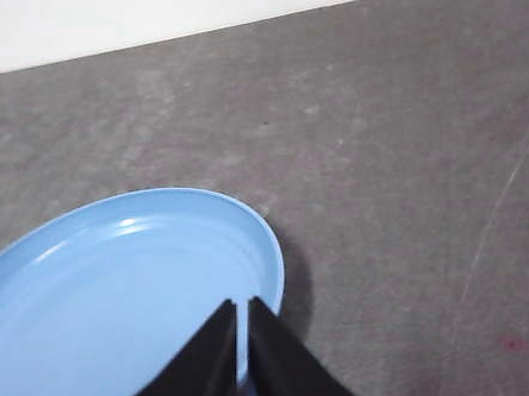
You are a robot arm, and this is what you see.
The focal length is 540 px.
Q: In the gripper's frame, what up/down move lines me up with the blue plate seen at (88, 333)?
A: The TCP, moving up or down in the gripper's own frame to center on the blue plate seen at (88, 333), needs to go 11.2 centimetres down.
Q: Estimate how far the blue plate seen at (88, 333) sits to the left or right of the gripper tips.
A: For the blue plate seen at (88, 333): 8.4 centimetres left.
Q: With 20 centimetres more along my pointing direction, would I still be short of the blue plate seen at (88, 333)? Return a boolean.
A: False
